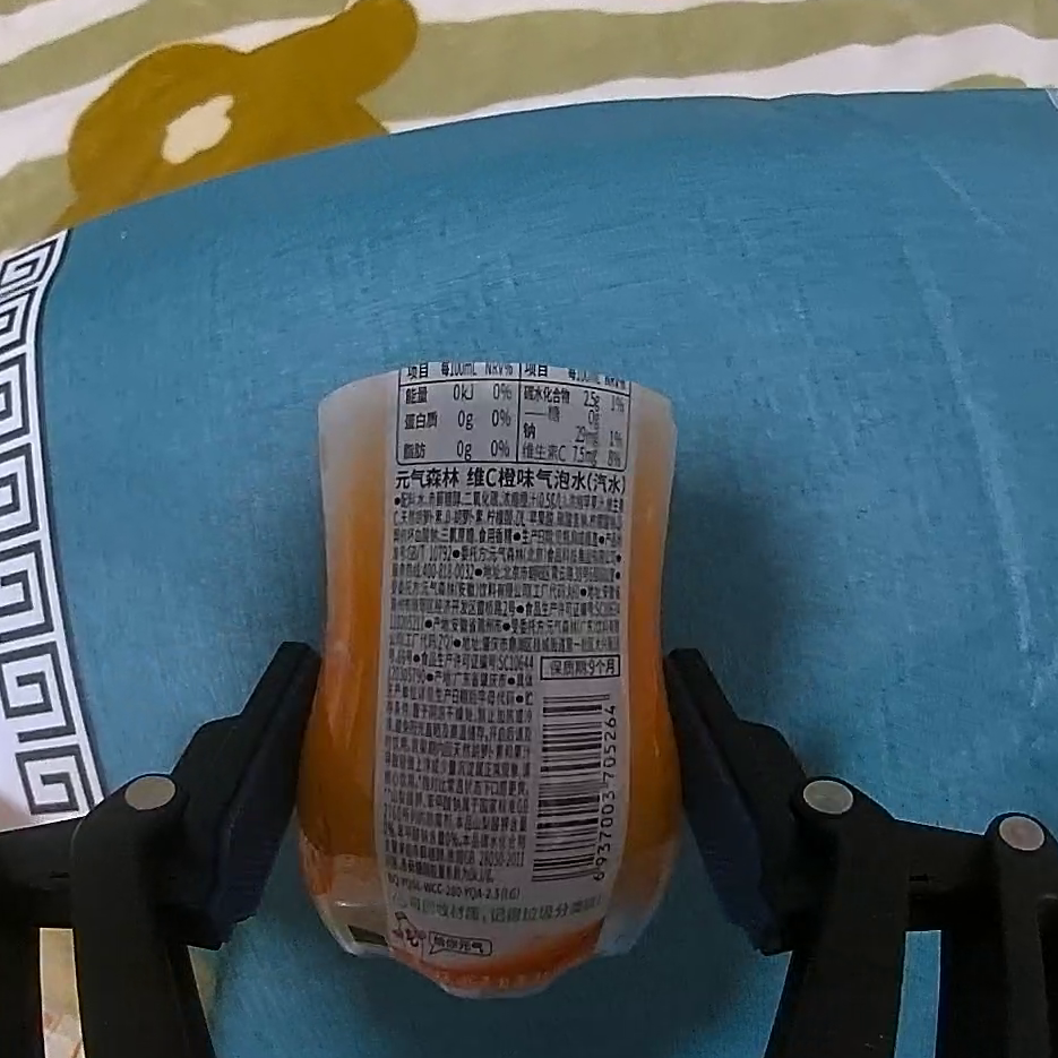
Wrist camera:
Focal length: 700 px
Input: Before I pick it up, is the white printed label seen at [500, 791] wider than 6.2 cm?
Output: No.
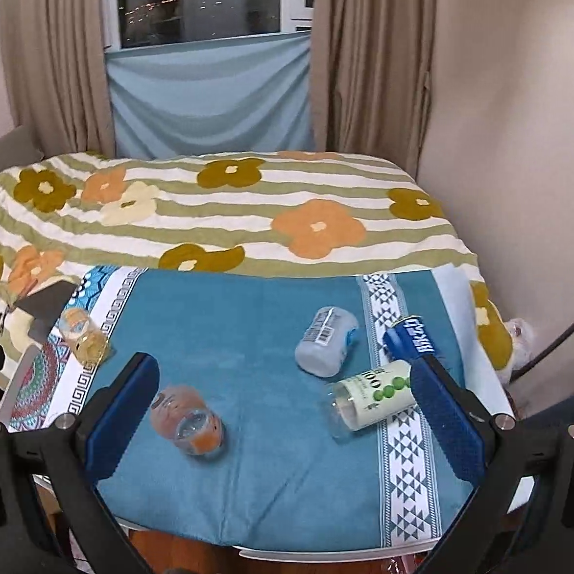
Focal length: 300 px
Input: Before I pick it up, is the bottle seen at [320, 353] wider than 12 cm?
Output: No.
